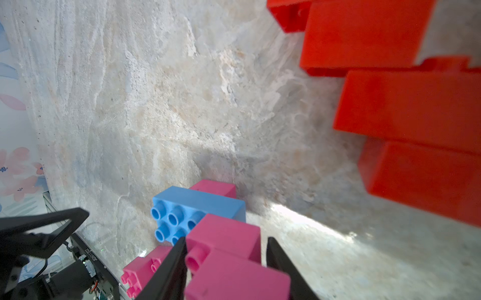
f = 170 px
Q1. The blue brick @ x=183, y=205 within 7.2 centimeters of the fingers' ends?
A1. Yes.

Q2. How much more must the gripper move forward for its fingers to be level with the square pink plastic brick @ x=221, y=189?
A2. About 4 centimeters.

